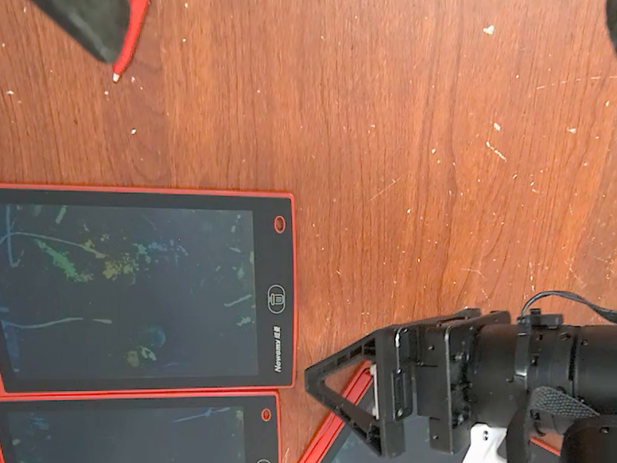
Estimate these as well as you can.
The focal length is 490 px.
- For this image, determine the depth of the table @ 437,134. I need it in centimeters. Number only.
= 33.7
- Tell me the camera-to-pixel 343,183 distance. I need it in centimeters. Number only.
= 34.4
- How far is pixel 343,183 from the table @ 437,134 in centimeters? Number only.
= 7.0
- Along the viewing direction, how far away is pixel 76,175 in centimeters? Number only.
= 34.2
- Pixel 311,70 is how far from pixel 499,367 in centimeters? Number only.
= 20.2
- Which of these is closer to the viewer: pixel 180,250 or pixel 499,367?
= pixel 499,367
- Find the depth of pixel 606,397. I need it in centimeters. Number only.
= 20.4
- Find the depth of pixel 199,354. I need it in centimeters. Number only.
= 37.3
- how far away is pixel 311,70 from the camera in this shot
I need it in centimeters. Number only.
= 32.7
